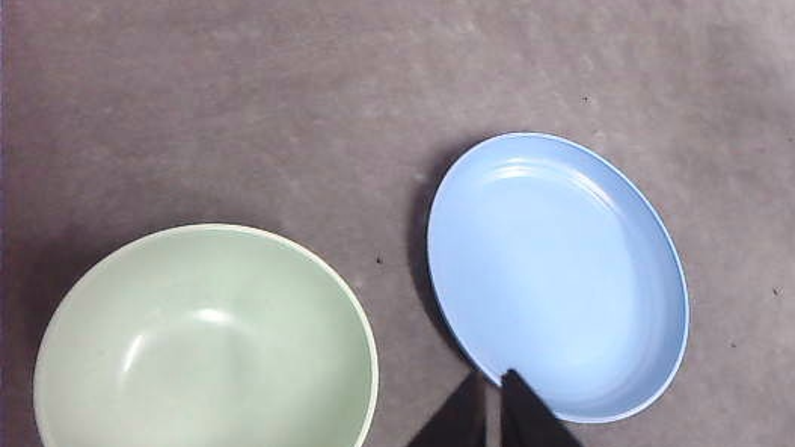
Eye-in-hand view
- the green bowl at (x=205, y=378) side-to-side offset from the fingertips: left 5.8 inches
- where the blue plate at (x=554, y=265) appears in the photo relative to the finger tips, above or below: above
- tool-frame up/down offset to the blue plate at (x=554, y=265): down 4.5 inches
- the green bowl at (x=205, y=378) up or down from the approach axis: down
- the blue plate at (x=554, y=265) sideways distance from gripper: right 1.6 inches
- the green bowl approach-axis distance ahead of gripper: 7.6 inches
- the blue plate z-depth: 18.3 inches
